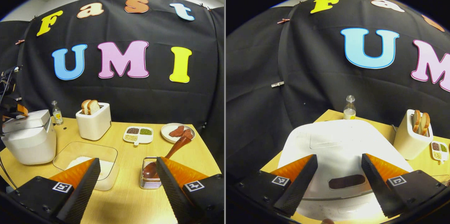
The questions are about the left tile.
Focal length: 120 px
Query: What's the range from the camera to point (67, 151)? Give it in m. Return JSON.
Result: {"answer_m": 0.405}
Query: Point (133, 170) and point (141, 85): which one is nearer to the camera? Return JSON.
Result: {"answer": "point (133, 170)"}
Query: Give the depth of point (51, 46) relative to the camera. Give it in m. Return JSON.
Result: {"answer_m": 0.709}
